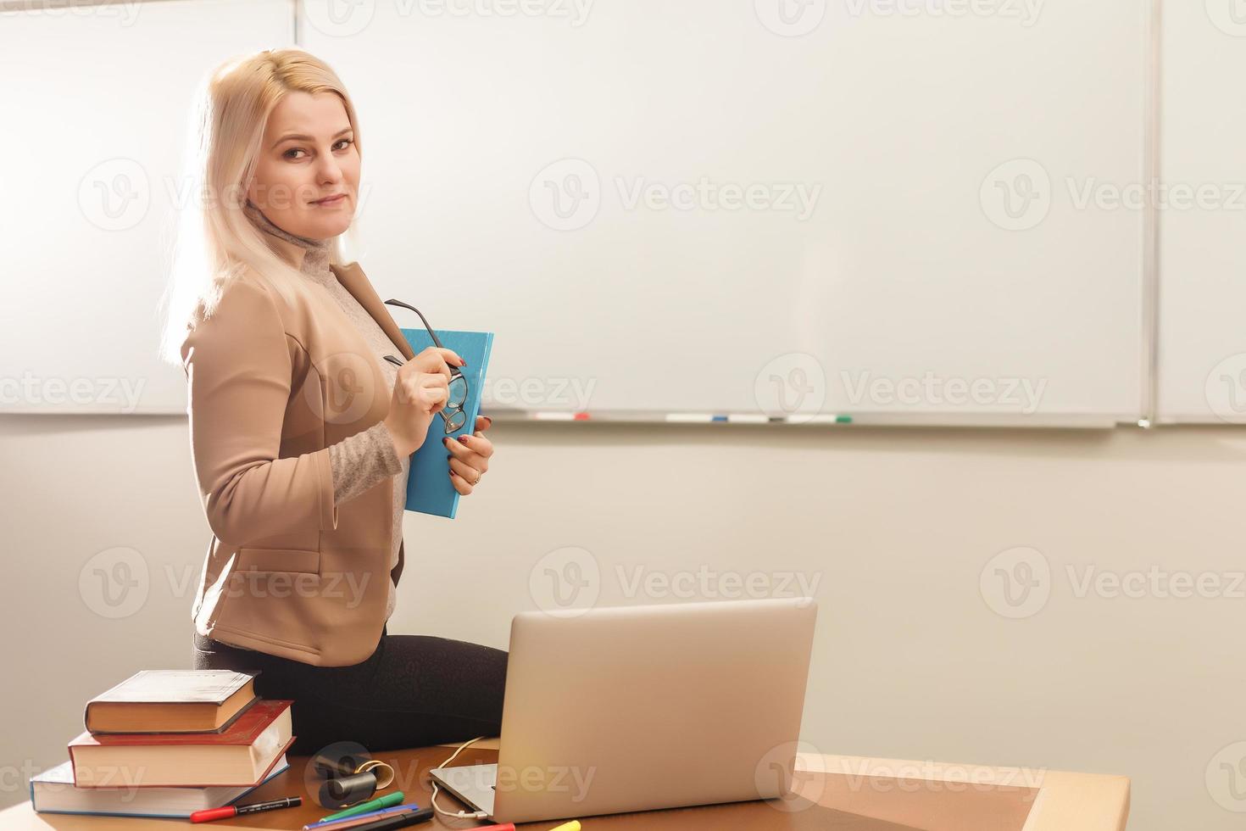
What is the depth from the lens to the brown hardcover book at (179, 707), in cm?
109.5
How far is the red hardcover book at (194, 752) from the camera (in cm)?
109.5
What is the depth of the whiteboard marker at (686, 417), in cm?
234.2
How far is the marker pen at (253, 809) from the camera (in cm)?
109.7
